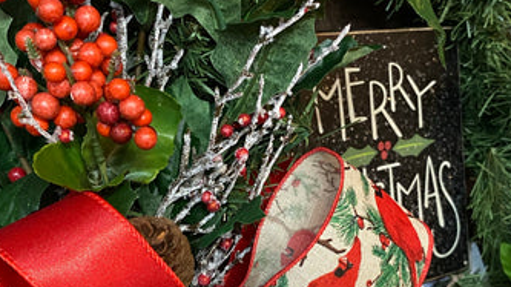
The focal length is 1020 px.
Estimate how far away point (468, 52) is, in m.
0.585
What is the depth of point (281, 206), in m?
0.449
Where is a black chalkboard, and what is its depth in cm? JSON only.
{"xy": [404, 129], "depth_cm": 55.6}
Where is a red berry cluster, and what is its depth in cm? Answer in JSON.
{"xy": [54, 29], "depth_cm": 38.4}
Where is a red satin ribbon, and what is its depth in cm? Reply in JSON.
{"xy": [88, 272], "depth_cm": 37.7}
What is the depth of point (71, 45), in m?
0.394
